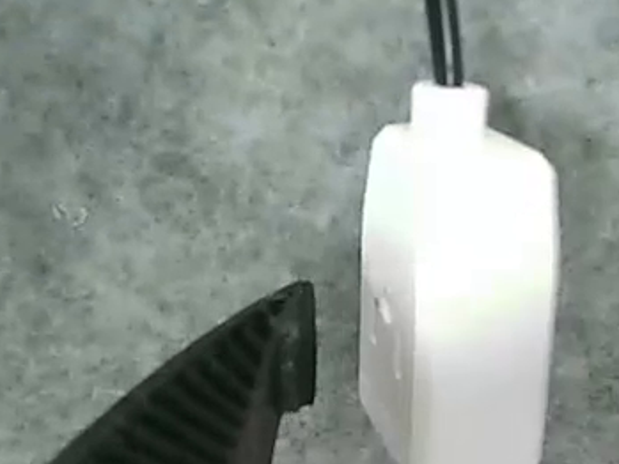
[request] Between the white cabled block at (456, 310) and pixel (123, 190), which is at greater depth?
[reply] pixel (123, 190)
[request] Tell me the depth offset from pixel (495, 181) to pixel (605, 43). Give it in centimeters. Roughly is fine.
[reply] ~2 cm
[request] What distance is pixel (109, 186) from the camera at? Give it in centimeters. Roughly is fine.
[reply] ~13 cm
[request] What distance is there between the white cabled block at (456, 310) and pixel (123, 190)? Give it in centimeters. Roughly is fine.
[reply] ~6 cm
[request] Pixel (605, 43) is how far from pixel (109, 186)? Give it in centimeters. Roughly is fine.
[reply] ~8 cm
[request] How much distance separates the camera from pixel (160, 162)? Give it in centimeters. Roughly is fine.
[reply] ~13 cm
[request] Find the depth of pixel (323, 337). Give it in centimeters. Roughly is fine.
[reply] ~14 cm
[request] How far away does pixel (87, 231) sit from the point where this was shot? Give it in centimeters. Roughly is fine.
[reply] ~14 cm
